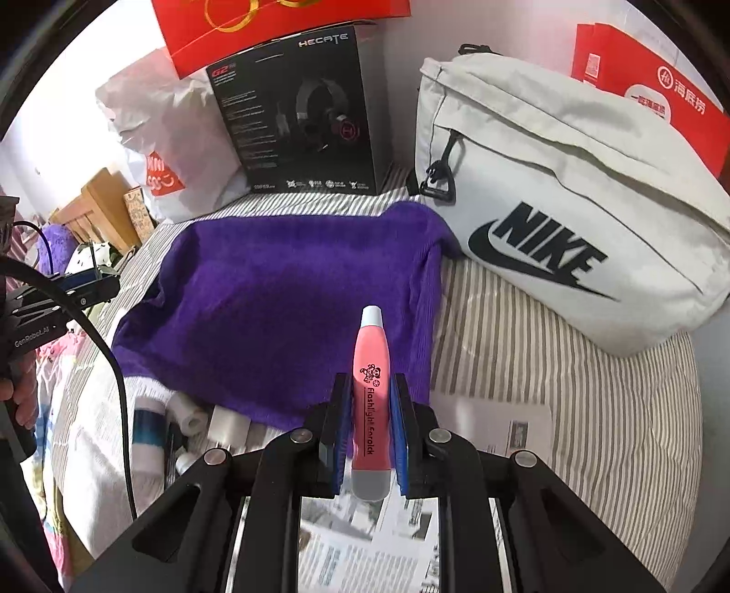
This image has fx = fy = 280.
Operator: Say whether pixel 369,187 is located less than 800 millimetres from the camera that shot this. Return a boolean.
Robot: True
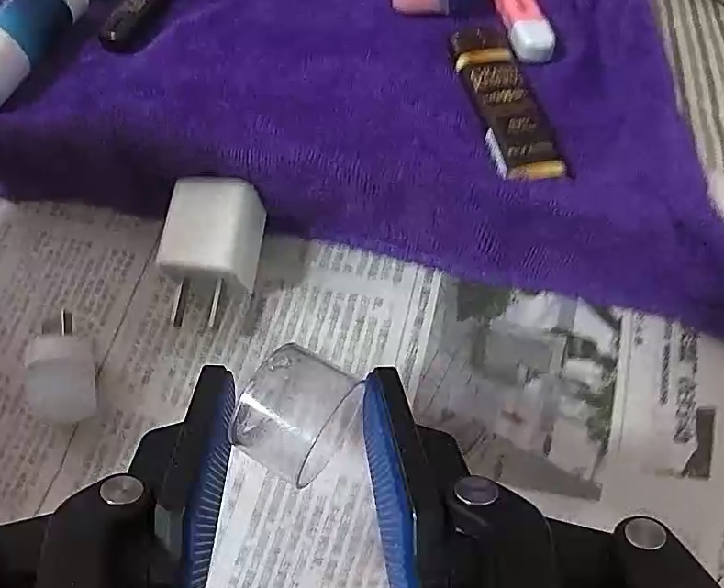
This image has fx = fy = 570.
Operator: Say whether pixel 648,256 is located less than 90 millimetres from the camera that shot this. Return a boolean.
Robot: False
